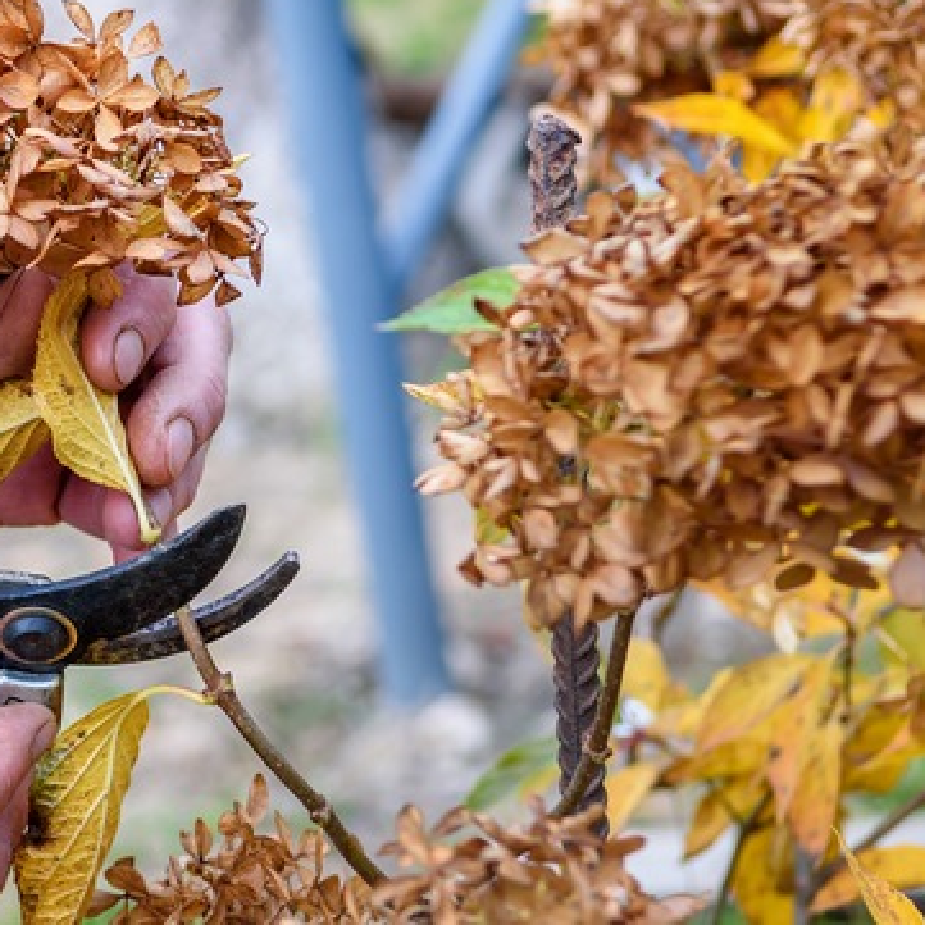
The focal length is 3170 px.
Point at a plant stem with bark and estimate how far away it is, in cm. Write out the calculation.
Pixel: (567, 634)
Opposite edges: (547, 116), (603, 834)
Span in pixels = sqrt((603 - 547)^2 + (834 - 116)^2) = 720 px
True span ≈ 14.9 cm
Distance = focal length * true span / span in pixels = 3170 * 14.9 / 720 = 65.6 cm
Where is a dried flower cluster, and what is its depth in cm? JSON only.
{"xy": [736, 388], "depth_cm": 57.7}
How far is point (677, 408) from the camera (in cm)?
56.6
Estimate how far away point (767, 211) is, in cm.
57.1
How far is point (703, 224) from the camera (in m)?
0.571
